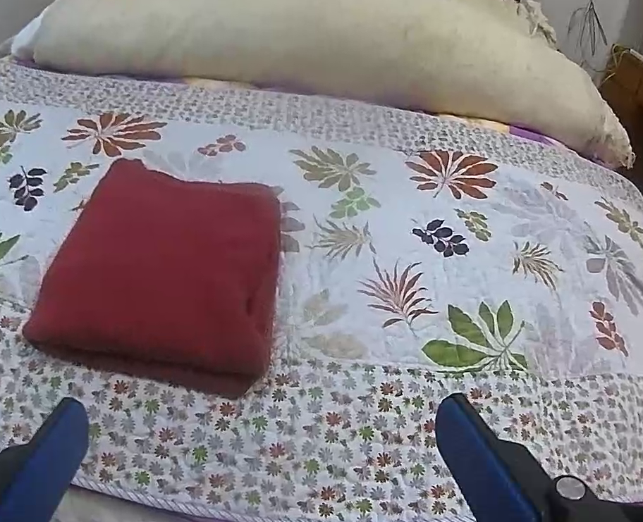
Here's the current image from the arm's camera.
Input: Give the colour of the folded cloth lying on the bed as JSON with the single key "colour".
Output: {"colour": "dark red"}
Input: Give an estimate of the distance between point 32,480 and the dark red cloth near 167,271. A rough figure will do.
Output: I'd say 13 inches.
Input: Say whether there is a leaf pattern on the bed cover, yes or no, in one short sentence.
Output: Yes, the bed cover has a leaf pattern.
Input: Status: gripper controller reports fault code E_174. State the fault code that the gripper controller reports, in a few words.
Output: Fault code E_174
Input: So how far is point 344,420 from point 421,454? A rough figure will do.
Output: Approximately 3 inches.
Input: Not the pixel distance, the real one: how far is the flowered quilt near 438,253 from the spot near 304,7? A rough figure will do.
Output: Around 23 inches, point to point.
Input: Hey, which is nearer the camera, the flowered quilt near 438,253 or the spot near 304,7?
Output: The flowered quilt is nearer.
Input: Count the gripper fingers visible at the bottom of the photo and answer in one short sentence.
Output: There are two gripper fingers visible.
